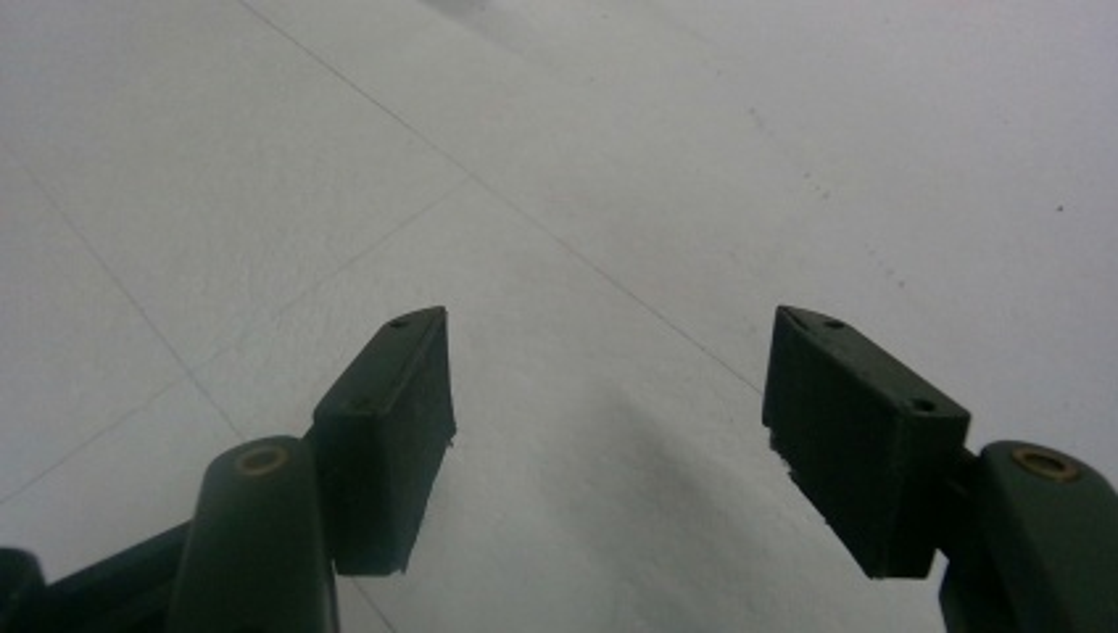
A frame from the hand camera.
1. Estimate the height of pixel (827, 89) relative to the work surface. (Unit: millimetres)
0
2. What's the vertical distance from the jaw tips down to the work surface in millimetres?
32
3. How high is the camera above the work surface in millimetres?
132
